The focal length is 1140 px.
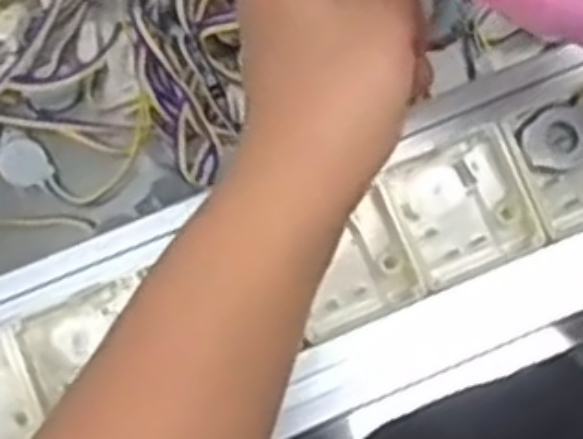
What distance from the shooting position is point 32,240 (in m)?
0.579

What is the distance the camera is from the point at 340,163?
0.355 metres

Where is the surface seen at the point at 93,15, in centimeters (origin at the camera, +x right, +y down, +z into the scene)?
(-10.5, -10.8, 59.6)

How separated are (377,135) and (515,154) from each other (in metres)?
0.111

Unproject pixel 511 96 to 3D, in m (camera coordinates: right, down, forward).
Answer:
(0.096, -0.054, 0.493)

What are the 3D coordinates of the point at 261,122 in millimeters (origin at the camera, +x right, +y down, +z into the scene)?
(-9, -30, 350)

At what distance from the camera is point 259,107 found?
0.350m

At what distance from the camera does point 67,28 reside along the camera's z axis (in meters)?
0.589

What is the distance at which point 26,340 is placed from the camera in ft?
1.414

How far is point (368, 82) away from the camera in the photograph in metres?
0.353

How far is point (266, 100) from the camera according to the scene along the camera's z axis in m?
0.350

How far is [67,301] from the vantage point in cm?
42.9

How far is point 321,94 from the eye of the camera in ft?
1.154
